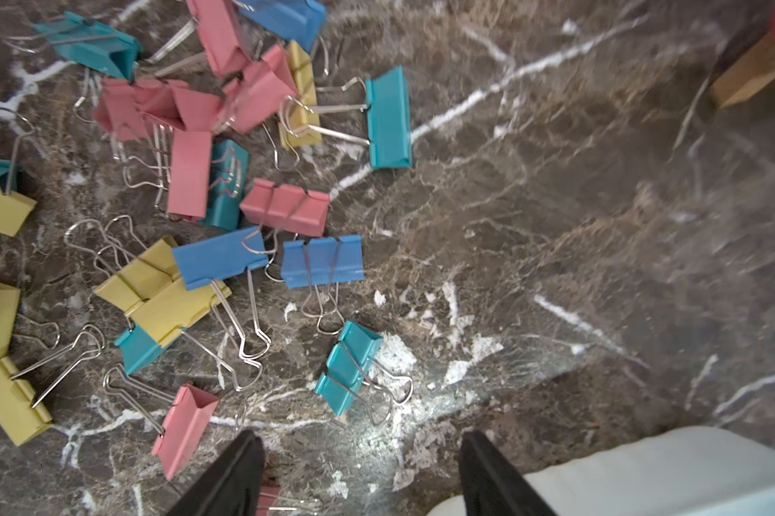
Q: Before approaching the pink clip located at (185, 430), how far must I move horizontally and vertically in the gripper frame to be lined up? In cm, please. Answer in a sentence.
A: Shift 11.3 cm to the left and 8.6 cm down.
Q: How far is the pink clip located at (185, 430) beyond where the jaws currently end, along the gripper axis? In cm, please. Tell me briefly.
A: 7.2 cm ahead.
